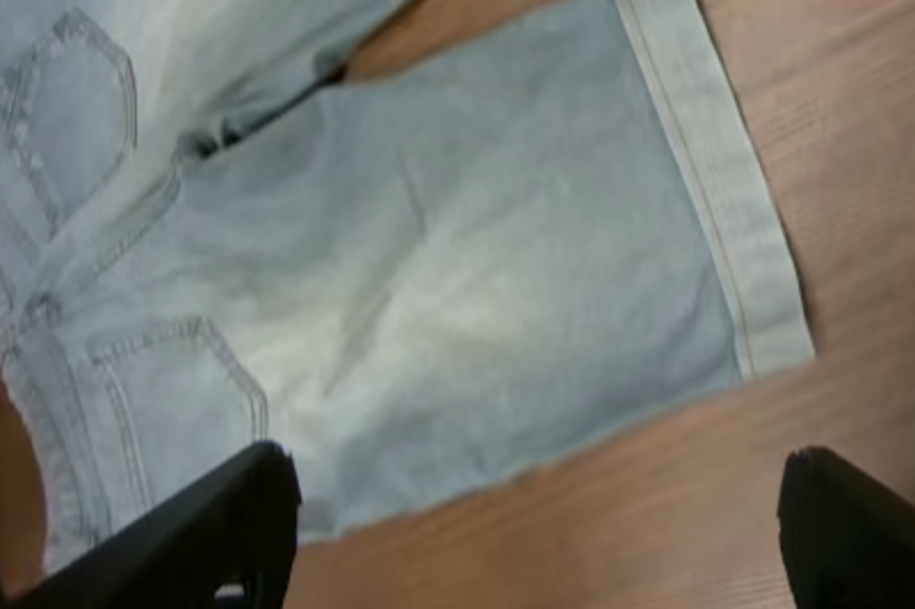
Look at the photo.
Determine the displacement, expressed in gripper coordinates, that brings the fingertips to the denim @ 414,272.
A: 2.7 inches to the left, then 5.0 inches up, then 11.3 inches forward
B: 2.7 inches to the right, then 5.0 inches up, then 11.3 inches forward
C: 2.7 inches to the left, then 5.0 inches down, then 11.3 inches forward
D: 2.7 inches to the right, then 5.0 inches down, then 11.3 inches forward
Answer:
C
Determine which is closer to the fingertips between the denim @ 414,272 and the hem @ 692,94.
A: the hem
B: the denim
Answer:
A
